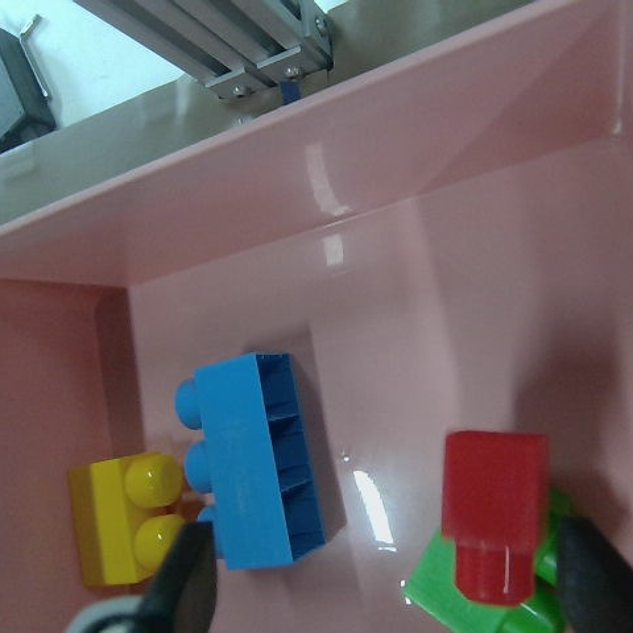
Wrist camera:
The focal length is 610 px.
(1) Does the green block at x=430, y=587 lie closer than 20 cm to the tips of the claw?
Solution: yes
(2) Which side of the fingers is the red block at x=495, y=471 on, and how far over (centimetres)?
Solution: 4.1 cm to the right
(3) The yellow block at x=119, y=493, left of the hand or right of it?
Solution: left
(4) How far to go forward till I'm level with the red block at x=495, y=471 (centimetres)?
Solution: 4.7 cm
